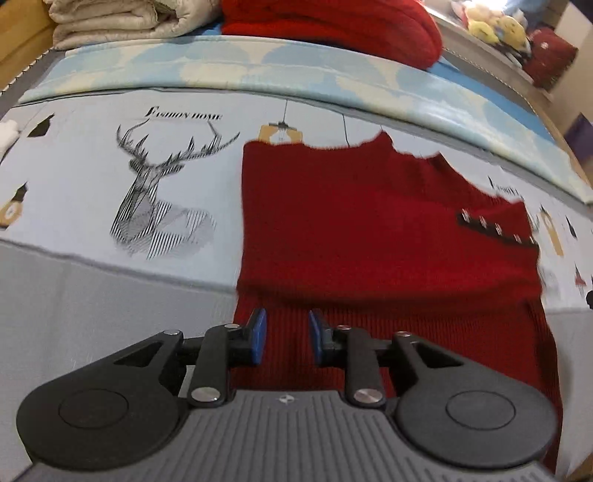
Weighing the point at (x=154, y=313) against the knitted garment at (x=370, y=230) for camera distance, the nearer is the point at (x=154, y=313).
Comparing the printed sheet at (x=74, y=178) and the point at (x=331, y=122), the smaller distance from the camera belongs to the printed sheet at (x=74, y=178).
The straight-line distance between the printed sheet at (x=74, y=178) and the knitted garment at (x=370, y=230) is 37.3 centimeters.
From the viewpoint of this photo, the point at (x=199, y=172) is 31.0 centimeters away.
